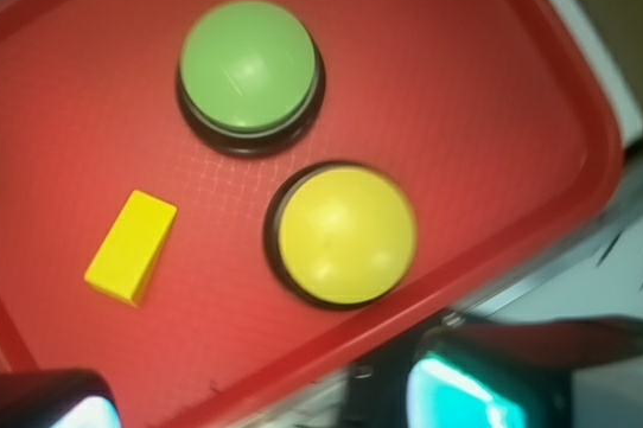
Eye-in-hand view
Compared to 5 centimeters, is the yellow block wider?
no
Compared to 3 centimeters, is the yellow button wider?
yes
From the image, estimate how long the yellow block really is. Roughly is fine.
6 centimeters or so.
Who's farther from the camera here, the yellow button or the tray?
The tray, by depth.
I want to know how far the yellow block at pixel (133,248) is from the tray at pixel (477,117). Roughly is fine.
It comes to 22 centimeters.
